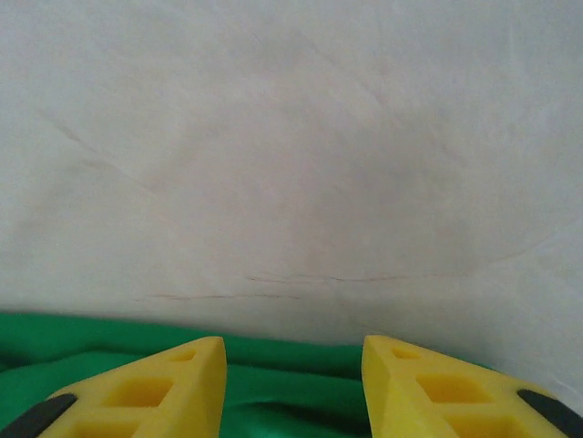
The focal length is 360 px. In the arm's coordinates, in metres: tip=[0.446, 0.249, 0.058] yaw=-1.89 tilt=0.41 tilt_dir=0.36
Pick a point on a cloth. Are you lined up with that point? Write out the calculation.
Cloth: at (290, 390)
Where the gripper would land: (320, 304)
Error right in the image: about -0.007 m
Error up in the image: about -0.023 m
Image right, in the arm's axes = (cos(yaw), sin(yaw)) = (cos(-1.89), sin(-1.89)) = (-0.314, -0.949)
Image up, in the arm's axes = (-sin(yaw), cos(yaw)) = (0.949, -0.314)
Move = error right * image right + error up * image up = -0.007 * (-0.314, -0.949) + (-0.023) * (0.949, -0.314) = (-0.020, 0.014) m
Target = tip + move = (0.446, 0.249) + (-0.020, 0.014) = (0.426, 0.263) m
Length of the move = sqrt((-0.020)^2 + 0.014^2) = 0.024 m
Lined up (within 0.02 m)? 0.024 >= 0.02, so no
